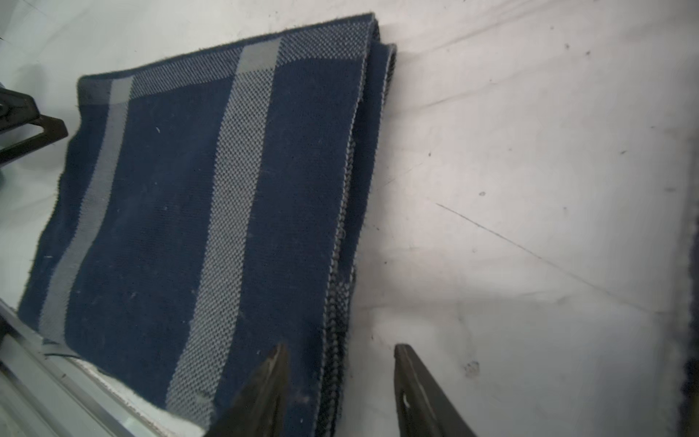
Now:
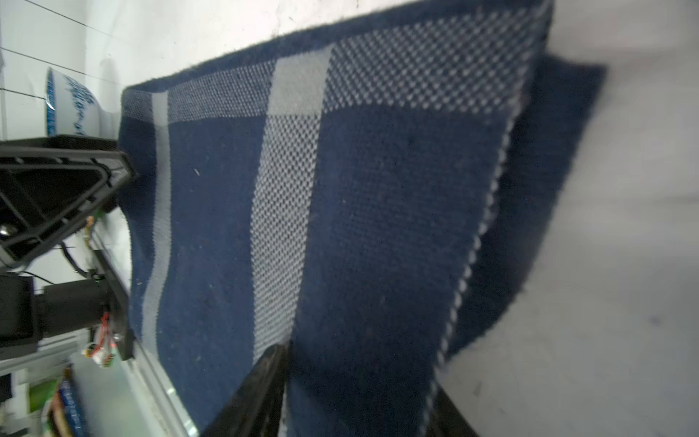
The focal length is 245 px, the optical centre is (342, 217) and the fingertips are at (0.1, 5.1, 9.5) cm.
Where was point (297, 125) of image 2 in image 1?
[258, 74]
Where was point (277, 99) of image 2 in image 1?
[244, 64]
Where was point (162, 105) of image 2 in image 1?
[124, 87]
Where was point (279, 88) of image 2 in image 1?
[246, 59]
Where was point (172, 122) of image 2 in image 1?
[134, 97]
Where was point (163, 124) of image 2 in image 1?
[122, 101]
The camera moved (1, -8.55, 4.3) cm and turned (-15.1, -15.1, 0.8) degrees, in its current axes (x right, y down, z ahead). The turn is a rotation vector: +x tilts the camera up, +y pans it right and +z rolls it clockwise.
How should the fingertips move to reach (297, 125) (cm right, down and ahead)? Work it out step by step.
In image 1: (258, 74)
Lens distortion: small, but non-square pixels can throw off triangulation
Depth: about 8.8 cm
Right of the camera: about -1.6 cm
Down from the camera: about -3.1 cm
From the fingertips = (right, down, depth) - fingertips = (-1.6, -3.1, 8.8) - (0.1, 5.1, 9.5) = (-1.7, -8.2, -0.7) cm
Would the fingertips close on that exact spot? no
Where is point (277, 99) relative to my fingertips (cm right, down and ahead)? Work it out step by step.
In image 1: (244, 64)
Lens distortion: small, but non-square pixels can throw off triangulation
Depth: about 9.4 cm
Right of the camera: about -2.5 cm
Down from the camera: about -4.2 cm
From the fingertips = (right, down, depth) - fingertips = (-2.5, -4.2, 9.4) - (0.1, 5.1, 9.5) = (-2.6, -9.3, -0.1) cm
Would the fingertips close on that exact spot? no
